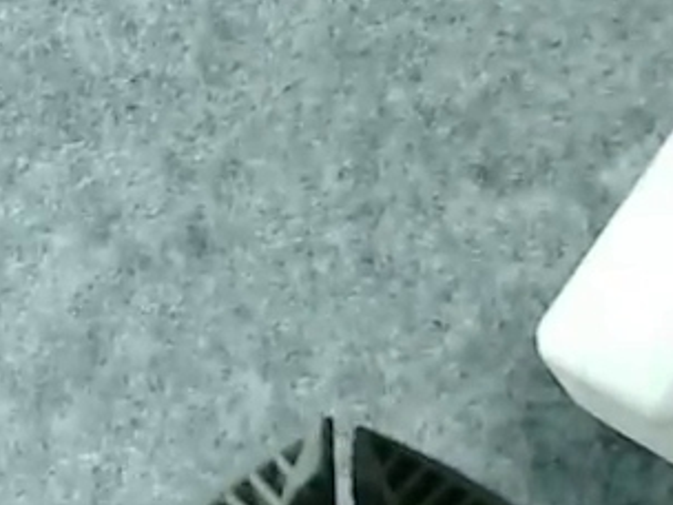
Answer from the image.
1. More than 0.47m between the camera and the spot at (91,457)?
Nope.
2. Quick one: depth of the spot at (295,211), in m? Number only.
0.207
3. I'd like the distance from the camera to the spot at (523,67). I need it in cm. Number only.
19.8
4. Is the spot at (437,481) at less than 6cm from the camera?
Nope.
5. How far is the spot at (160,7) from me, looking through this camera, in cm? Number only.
23.2
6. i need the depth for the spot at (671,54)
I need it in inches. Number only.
7.4
